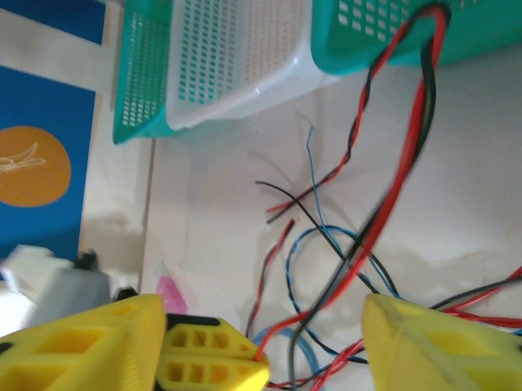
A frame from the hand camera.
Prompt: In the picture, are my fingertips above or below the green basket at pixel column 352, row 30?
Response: below

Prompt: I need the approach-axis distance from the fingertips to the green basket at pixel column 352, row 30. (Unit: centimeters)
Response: around 21.0 cm

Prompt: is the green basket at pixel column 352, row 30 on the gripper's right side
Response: yes

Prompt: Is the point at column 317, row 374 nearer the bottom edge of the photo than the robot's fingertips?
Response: yes

